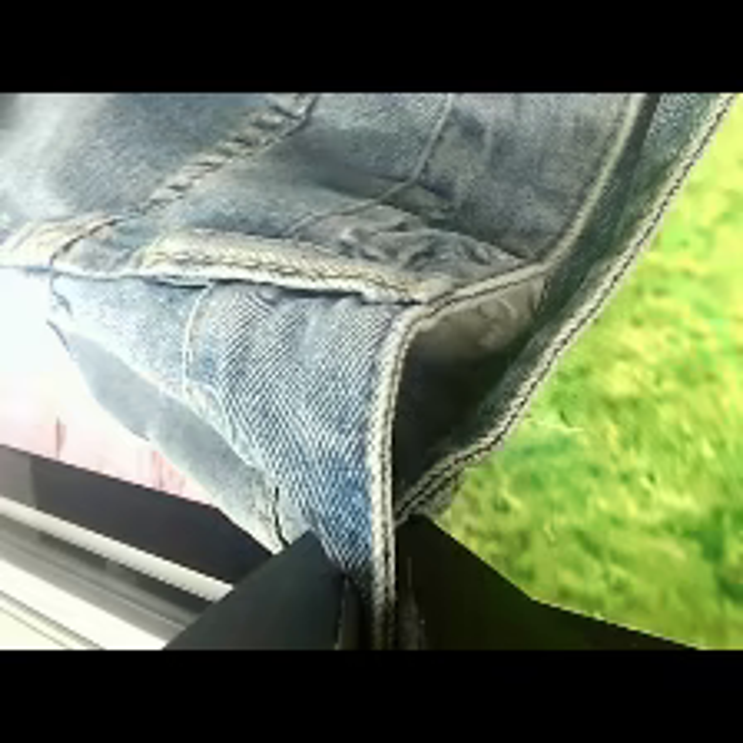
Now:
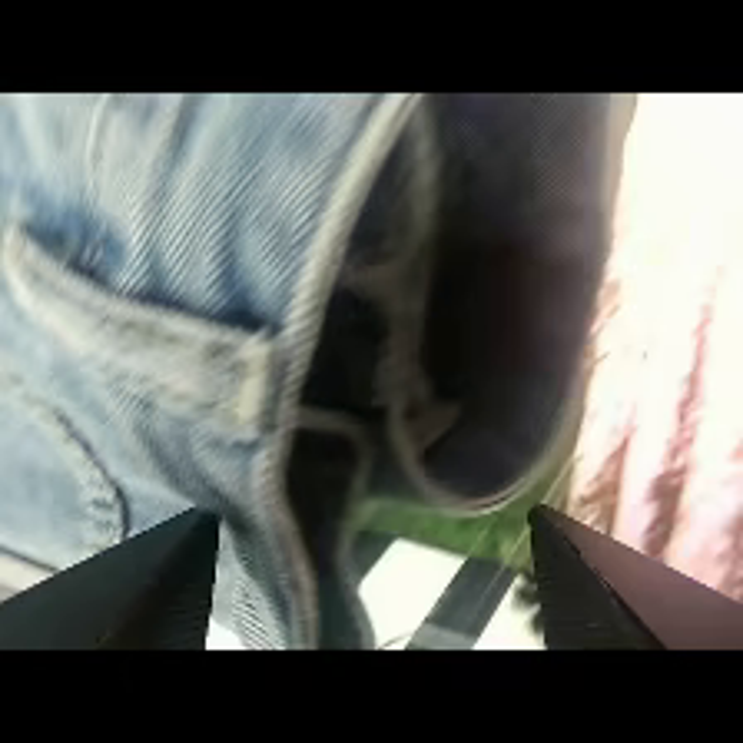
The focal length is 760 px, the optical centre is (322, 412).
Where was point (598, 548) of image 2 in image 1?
on the gripper
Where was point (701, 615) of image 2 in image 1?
on the gripper
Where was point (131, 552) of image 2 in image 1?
on the gripper
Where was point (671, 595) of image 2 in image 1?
on the gripper
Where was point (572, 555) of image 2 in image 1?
on the gripper
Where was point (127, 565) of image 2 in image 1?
on the gripper
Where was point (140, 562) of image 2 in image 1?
on the gripper
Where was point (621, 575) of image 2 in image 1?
on the gripper
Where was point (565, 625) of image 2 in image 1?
on the gripper
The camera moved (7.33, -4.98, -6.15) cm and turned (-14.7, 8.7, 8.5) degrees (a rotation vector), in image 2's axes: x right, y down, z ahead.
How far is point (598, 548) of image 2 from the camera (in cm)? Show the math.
Match in image 1: it moves with the camera, so can't triangulate
Depth ≈ 13.8 cm
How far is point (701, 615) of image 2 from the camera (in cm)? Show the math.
Match in image 1: it moves with the camera, so can't triangulate
Depth ≈ 11.0 cm
